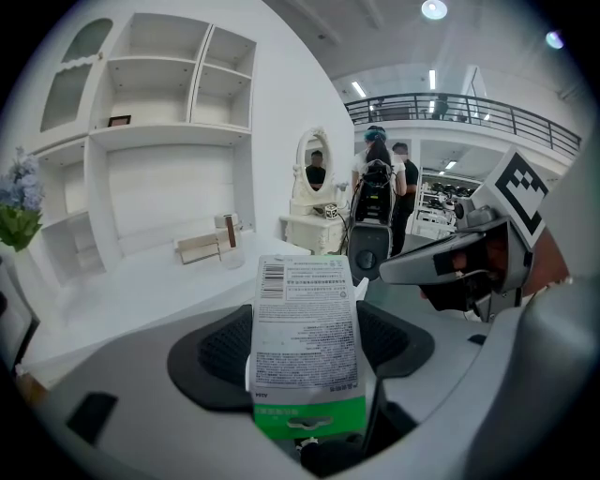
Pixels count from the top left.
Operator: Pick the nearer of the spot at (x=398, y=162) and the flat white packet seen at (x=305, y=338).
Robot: Going with the flat white packet seen at (x=305, y=338).
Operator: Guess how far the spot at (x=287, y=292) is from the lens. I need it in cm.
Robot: 9.0 centimeters.
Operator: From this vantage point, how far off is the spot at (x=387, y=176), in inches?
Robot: Close to 29.7 inches.
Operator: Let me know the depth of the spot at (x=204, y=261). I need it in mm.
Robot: I'd say 434 millimeters.
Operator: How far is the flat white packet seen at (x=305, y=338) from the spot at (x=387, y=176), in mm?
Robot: I get 969 millimeters.
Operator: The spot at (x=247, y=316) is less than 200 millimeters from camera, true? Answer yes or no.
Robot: Yes.
